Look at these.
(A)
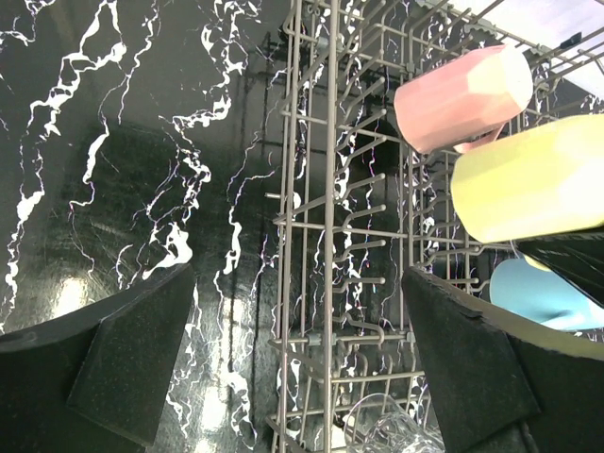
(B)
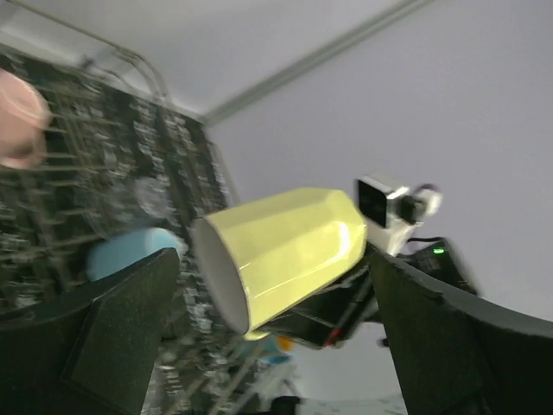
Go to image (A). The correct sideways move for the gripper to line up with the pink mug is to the right.
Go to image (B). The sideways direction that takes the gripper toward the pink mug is left.
